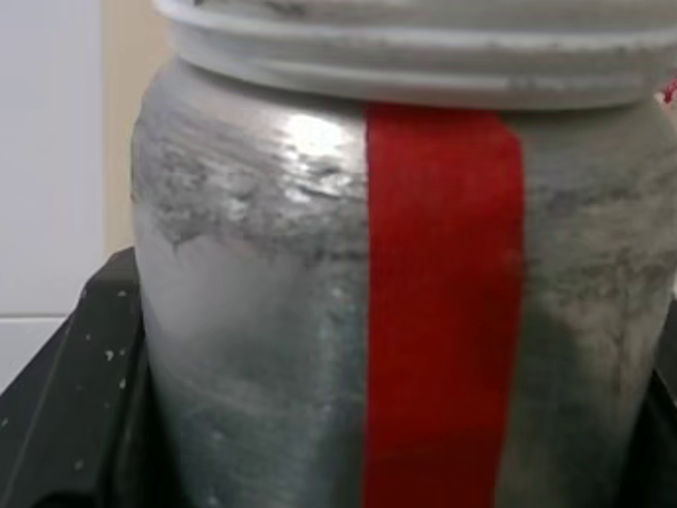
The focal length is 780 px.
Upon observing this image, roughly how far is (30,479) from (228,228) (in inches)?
0.92

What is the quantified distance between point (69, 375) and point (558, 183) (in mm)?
42

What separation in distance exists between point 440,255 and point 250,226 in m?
0.014

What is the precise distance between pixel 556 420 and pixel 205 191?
32 millimetres

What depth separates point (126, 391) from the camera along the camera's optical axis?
63mm

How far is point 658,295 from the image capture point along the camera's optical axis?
0.204 feet

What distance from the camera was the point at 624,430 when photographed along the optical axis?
65mm

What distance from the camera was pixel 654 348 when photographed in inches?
2.56

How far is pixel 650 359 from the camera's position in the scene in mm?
65

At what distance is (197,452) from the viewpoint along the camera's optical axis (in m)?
0.063

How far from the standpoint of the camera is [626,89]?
0.059 meters

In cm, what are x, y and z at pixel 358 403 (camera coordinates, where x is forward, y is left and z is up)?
(5.7, -0.1, -1.1)

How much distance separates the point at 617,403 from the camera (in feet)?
0.206

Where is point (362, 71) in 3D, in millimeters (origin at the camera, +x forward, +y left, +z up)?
(54, -2, 13)

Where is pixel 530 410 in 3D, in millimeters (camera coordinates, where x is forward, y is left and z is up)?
(59, -14, -12)

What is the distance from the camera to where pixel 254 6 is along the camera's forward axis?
54 millimetres
